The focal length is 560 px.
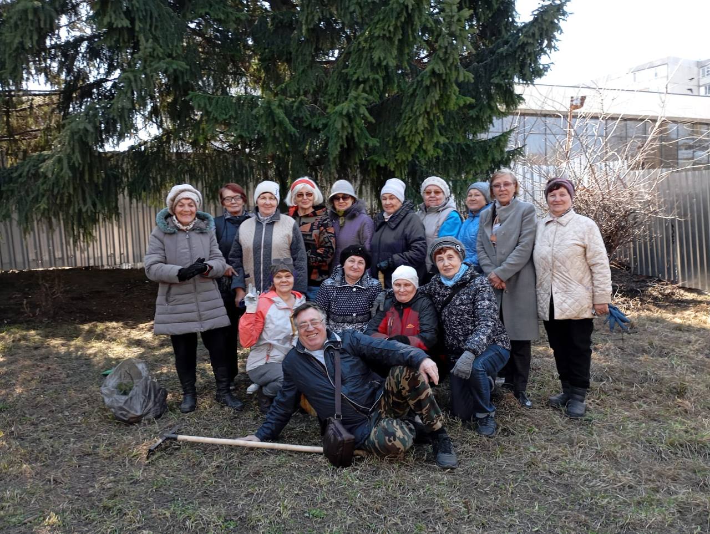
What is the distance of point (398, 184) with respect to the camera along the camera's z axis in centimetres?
449

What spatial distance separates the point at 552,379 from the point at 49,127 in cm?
663

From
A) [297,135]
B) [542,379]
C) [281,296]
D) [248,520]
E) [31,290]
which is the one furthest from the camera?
[31,290]

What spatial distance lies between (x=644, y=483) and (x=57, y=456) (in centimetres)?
362

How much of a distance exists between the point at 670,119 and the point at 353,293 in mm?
14968

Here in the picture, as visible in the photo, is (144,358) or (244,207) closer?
(244,207)

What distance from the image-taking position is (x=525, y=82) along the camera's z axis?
6379 millimetres

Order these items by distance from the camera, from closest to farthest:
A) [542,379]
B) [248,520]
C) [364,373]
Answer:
1. [248,520]
2. [364,373]
3. [542,379]

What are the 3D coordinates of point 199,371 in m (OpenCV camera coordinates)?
(-1.53, 1.03, 5.47)

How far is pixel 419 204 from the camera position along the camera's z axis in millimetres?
6484

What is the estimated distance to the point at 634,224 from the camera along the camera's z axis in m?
8.09

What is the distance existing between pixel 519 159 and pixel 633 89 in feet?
10.5

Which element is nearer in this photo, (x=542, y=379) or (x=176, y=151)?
(x=542, y=379)

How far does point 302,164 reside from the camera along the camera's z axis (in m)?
6.21

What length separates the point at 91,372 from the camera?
5.51 m

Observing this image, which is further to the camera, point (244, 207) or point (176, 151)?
point (176, 151)

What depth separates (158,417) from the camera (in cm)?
423

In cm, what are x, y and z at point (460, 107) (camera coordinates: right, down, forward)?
(121, -183, 639)

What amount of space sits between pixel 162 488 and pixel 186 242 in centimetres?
179

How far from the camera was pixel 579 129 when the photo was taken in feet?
30.3

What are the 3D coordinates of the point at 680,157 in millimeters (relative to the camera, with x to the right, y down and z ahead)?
(9005, -3025, 15438)

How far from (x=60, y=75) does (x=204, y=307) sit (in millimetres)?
4383

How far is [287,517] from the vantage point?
112 inches
